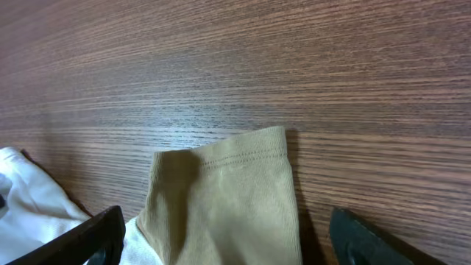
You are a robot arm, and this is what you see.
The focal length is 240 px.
Looking at the image, is the white cloth at (x=40, y=214) situated on the gripper's left or right? left
What is the depth value of the white cloth at (x=40, y=214)? A rough figure will do. 18 cm
